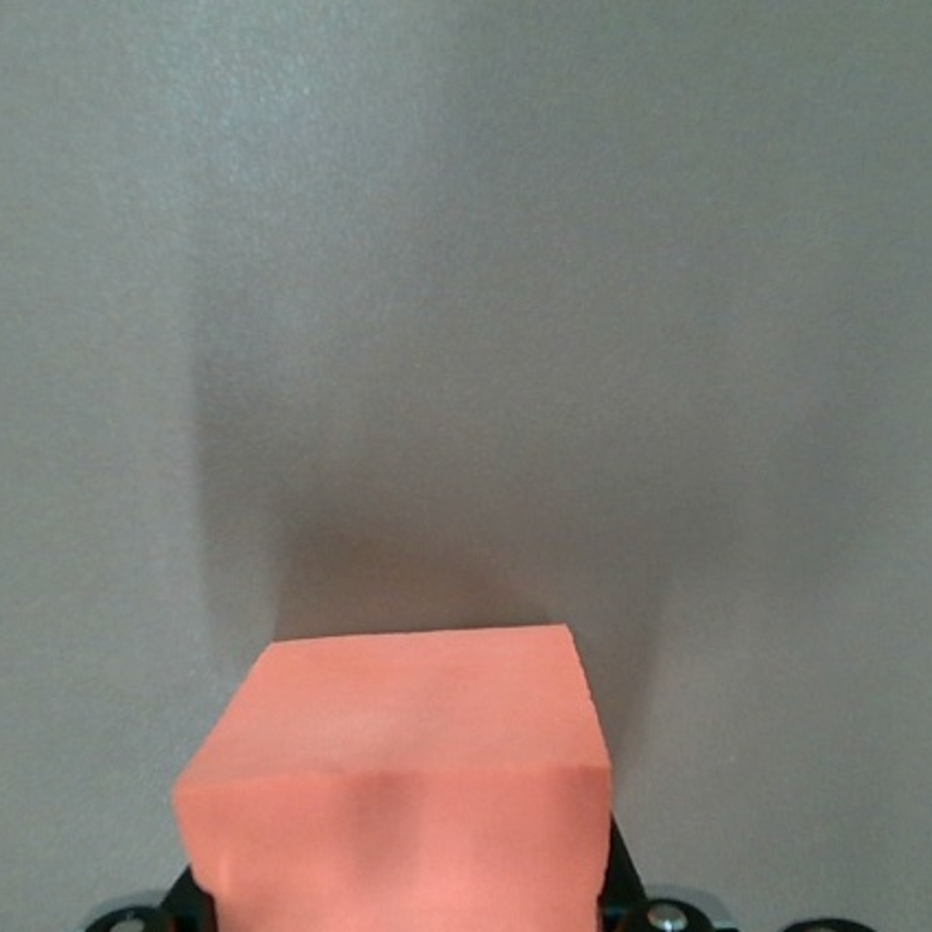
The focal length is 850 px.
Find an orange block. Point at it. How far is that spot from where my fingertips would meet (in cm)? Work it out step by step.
Where the fingertips would meet: pixel (419, 836), depth ≈ 16.4 cm
Orange block: pixel (394, 799), depth ≈ 11.3 cm
Ahead = object depth - fingertip depth = 11.3 - 16.4 = -5.1 cm
Right of the fingertips ≈ 0.0 cm
Down from the fingertips ≈ -2.4 cm
Straight-line distance = √(ahead² + right² + down²) = √((-5.1)² + 0.0² + (-2.4)²) = 5.6 cm
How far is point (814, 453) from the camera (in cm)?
17.1
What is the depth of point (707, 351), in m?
0.166
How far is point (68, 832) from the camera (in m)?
0.181
